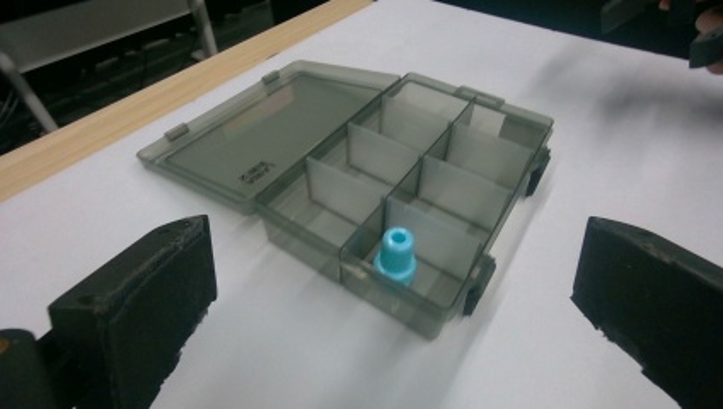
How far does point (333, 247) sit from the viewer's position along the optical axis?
0.203m

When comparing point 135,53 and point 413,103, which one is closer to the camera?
point 413,103

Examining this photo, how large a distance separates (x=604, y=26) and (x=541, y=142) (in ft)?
0.593

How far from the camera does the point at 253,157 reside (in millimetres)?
309

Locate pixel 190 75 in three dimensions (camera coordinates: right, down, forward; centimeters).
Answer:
(-20.6, -15.5, 44.2)

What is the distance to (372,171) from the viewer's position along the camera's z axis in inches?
11.53

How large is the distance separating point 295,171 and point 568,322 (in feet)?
0.637

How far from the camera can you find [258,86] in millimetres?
379

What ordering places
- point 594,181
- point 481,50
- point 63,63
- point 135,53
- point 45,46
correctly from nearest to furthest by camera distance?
point 594,181, point 481,50, point 45,46, point 63,63, point 135,53

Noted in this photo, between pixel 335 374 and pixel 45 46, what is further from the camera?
pixel 45 46

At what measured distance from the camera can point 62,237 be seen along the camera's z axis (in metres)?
0.255

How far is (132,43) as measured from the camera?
181.0cm

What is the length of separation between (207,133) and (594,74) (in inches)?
16.75

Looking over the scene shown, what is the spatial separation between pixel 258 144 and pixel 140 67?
189.9cm

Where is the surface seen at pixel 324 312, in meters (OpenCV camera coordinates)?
(-0.022, 0.065, 0.221)

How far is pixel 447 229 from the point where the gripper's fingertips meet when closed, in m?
0.106

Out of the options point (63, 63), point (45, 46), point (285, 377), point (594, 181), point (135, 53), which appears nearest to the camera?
point (285, 377)

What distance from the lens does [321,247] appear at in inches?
8.11

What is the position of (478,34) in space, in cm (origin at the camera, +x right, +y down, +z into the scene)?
(15.4, -22.4, 48.5)

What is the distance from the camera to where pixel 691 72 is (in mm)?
430

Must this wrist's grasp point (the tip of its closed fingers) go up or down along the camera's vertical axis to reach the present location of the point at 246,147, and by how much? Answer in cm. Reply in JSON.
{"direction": "up", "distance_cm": 5.7}

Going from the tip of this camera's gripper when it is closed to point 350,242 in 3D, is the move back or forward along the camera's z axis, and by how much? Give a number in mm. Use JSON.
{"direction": "forward", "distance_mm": 96}

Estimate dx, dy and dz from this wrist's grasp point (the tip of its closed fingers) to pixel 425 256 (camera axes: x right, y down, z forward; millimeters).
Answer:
(31, 26, 124)

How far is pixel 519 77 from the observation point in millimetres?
414

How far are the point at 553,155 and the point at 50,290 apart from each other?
0.387 metres

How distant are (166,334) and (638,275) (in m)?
0.092

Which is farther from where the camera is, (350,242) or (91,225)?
(91,225)
